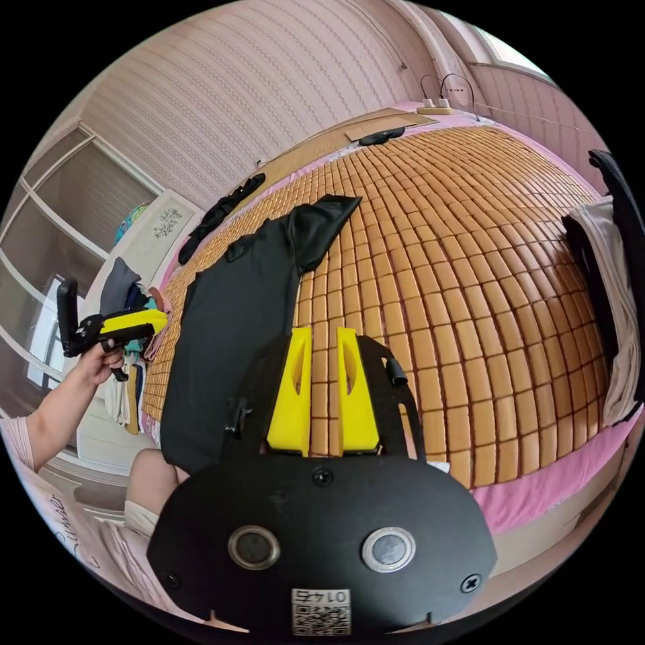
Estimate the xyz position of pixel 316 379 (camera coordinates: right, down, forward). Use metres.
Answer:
(-0.005, 0.061, 0.219)

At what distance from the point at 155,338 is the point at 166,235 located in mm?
1191

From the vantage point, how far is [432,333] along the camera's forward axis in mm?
173

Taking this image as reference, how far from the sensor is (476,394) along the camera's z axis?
129mm

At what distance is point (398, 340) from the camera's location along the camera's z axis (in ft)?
0.62

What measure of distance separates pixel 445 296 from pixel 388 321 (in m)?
0.07

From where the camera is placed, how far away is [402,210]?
0.26 meters

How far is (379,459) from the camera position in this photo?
0.155 ft

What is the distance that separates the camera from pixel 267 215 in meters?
0.53

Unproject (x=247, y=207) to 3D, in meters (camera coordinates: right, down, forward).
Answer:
(-0.334, -0.549, 0.723)

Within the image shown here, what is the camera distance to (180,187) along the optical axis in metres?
1.24

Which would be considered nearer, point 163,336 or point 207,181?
point 163,336

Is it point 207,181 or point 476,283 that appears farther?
point 207,181

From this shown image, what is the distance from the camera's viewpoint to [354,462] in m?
0.05

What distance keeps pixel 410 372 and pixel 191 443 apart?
42.6 centimetres

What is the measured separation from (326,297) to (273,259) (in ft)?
0.58

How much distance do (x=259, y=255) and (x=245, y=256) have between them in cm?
6.9

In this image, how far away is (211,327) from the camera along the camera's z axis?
391 mm

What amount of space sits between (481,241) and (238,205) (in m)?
1.12

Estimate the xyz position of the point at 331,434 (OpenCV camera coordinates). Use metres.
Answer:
(0.012, 0.113, 0.182)

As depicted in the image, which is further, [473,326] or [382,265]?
[382,265]

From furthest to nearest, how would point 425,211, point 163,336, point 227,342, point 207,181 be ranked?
point 207,181
point 163,336
point 227,342
point 425,211

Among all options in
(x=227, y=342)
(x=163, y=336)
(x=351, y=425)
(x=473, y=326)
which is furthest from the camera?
(x=163, y=336)
